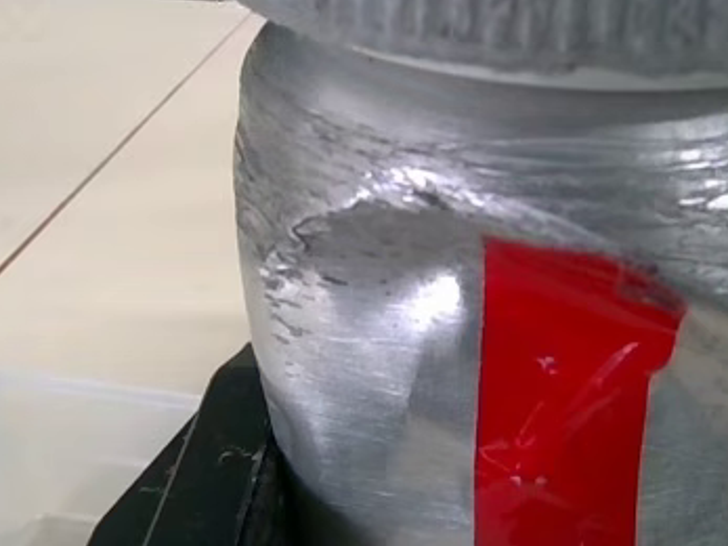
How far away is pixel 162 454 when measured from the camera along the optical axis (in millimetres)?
70

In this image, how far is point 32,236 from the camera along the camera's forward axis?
362mm

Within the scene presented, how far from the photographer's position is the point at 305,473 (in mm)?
66

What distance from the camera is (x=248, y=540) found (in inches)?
2.43

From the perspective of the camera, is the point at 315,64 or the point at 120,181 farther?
the point at 120,181

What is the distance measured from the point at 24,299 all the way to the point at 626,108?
307mm

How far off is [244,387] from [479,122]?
0.114ft

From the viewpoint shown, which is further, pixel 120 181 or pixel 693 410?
pixel 120 181

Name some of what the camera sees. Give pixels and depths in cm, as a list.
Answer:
- jar (569, 469): 5.5 cm

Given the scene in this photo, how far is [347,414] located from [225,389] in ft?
0.062

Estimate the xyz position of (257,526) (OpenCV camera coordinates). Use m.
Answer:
(-0.008, 0.019, 0.063)

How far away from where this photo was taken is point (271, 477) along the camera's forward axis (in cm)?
6.7

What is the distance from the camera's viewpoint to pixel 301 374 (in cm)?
6.2

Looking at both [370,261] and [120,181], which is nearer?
[370,261]

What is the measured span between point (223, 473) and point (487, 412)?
23mm

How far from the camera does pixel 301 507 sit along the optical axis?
2.71 inches

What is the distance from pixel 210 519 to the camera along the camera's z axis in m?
0.062

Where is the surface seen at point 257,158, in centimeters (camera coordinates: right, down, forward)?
(-0.8, -0.8, 6.2)
